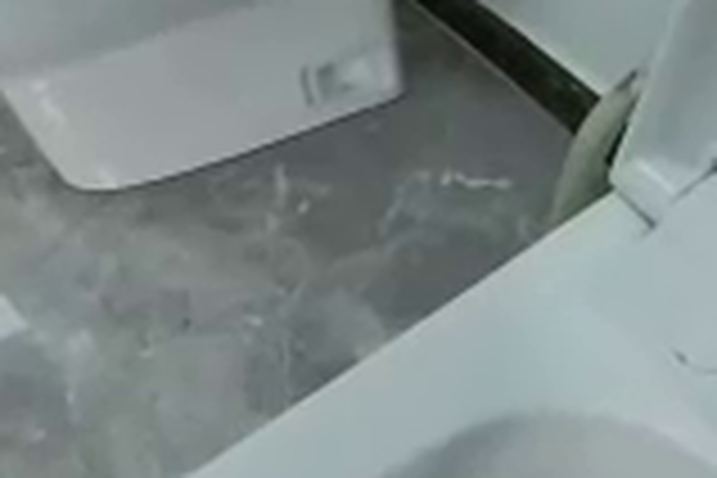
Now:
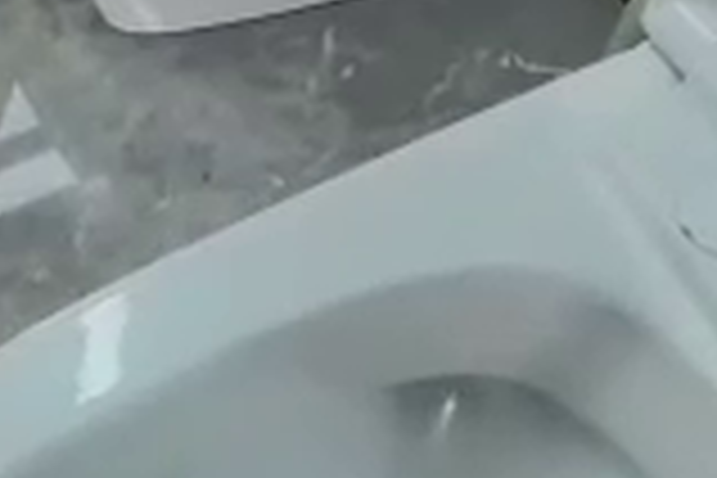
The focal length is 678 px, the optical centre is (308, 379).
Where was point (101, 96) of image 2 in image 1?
[71, 255]
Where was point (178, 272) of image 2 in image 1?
[263, 452]
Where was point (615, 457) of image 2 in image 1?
out of view
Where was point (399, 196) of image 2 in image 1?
[440, 360]
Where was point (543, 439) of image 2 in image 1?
out of view
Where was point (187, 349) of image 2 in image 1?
out of view
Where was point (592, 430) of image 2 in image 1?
out of view
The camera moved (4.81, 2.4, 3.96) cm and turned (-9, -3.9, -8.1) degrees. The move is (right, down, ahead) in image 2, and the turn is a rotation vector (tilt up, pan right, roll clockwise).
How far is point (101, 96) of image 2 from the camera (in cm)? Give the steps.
Match in image 1: (71, 255)
Lens distortion: too large to triangulate
Depth by eye ≈ 91.3 cm
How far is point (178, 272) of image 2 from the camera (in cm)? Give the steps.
Match in image 1: (263, 452)
Lens distortion: small
With the camera's turn undone = (263, 452) rotated by (9, 3.9, 8.1) degrees = (307, 342)
Disparity in x = 307 − 178 = 129 px
Pixels from centre = 307 − 308 = -1 px
Depth = (focal length × move right − pixels from centre × move ahead) ÷ disparity = (678 × 4.81 − (-1) × 3.96) ÷ 129 = (3261.18 − (-3.96)) ÷ 129 = 3265.14 ÷ 129 = 25.3 cm
